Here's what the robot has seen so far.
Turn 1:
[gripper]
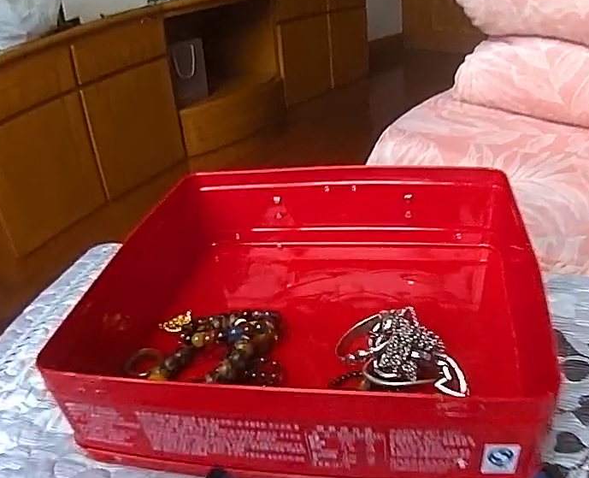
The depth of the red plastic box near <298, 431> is 8 in.
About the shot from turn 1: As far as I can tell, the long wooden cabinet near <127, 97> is 66 in from the camera.
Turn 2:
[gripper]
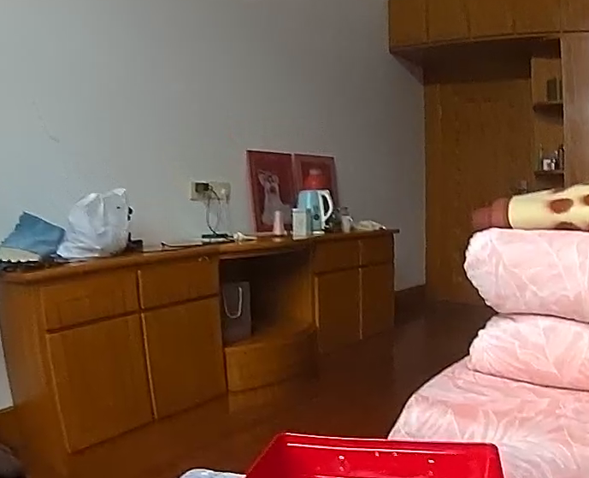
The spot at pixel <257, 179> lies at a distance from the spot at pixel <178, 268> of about 42 in.
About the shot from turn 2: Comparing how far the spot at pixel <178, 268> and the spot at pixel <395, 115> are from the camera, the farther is the spot at pixel <395, 115>.
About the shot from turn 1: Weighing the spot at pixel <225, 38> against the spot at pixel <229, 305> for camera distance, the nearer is the spot at pixel <229, 305>.
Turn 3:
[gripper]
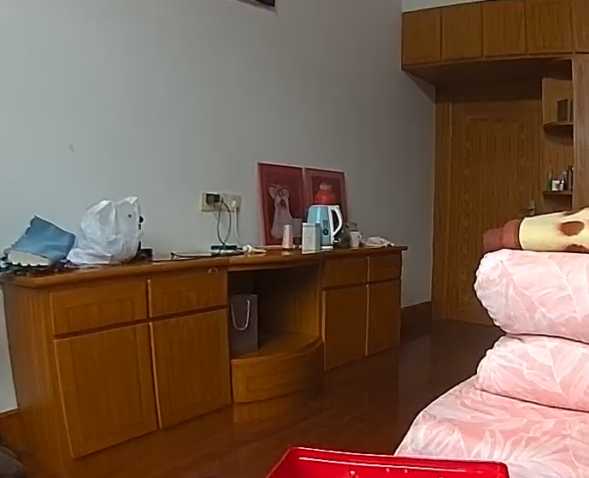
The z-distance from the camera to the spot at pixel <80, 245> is 70 in.
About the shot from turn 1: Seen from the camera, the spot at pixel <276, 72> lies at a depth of 89 in.
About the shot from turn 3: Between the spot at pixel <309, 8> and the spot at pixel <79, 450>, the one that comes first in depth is the spot at pixel <79, 450>.
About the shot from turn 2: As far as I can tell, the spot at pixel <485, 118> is 156 in from the camera.
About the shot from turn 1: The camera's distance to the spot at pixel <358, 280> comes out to 15 in.
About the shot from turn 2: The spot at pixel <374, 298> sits 116 in from the camera.
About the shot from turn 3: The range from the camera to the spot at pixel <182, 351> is 74 in.
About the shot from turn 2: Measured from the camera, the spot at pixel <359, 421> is 73 in away.
